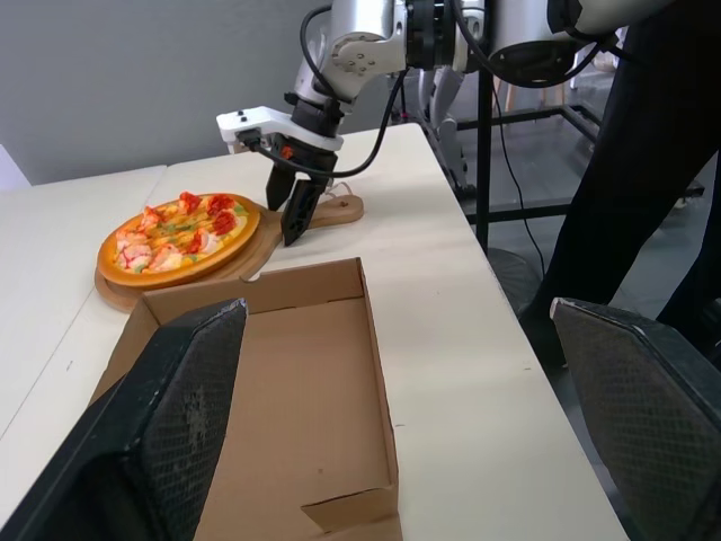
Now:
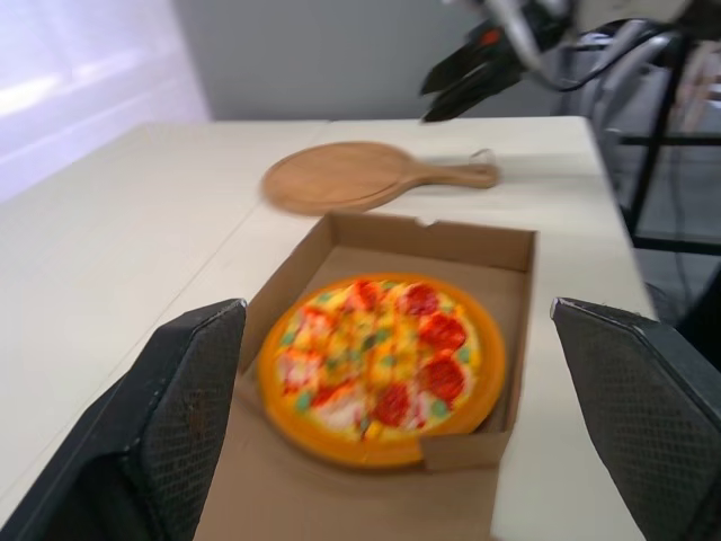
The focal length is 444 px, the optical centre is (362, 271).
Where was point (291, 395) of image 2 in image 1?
hidden
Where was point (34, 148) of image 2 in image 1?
out of view
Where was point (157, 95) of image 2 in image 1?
out of view
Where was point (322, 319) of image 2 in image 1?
hidden
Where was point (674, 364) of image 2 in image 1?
on the gripper
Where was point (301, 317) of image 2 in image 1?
hidden
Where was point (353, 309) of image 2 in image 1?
hidden
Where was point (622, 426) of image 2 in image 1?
on the gripper
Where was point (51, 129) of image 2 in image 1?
out of view
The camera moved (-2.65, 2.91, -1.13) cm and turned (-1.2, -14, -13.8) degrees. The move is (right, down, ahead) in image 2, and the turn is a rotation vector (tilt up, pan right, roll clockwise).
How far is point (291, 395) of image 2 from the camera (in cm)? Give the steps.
Match in image 1: hidden, so can't triangulate
Depth by eye: about 27.4 cm
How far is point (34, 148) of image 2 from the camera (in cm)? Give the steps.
Match in image 1: out of view, so can't triangulate
Depth by eye: about 72.0 cm
